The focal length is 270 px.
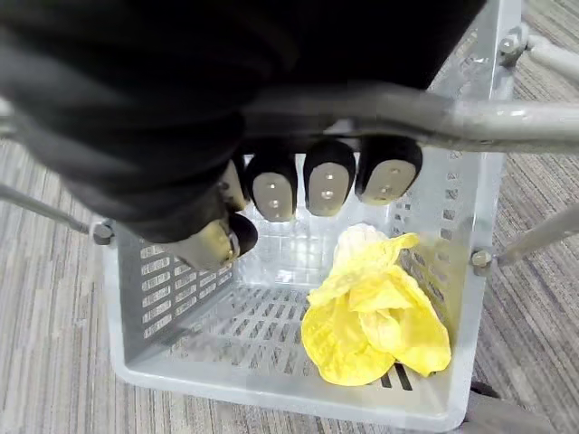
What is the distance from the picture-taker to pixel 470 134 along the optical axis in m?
0.061

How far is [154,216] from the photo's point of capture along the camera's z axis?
0.210ft

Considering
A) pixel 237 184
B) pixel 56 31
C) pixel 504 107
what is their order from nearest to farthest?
pixel 56 31 → pixel 504 107 → pixel 237 184

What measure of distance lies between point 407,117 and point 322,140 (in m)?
0.027

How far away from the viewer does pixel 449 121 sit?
6.1 cm

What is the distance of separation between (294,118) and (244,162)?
3.0cm

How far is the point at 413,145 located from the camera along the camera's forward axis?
0.080 m

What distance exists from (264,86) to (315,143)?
3.1cm

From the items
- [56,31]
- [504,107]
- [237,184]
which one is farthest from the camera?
[237,184]

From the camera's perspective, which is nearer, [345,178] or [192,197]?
[192,197]

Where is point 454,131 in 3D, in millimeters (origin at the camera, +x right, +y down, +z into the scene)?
(39, -22, 62)

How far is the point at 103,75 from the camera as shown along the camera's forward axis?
0.132ft

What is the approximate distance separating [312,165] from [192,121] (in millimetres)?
46

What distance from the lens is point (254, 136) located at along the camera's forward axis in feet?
0.237

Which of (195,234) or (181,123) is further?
(195,234)

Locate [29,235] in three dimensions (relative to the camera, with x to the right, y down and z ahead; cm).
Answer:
(-72.4, 2.4, 77.5)

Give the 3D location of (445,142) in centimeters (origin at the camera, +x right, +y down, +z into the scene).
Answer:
(3.9, -2.0, 6.6)

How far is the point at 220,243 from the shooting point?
93 millimetres

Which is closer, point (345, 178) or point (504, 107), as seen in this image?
point (504, 107)

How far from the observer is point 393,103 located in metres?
0.060

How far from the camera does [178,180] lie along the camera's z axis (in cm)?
5.8
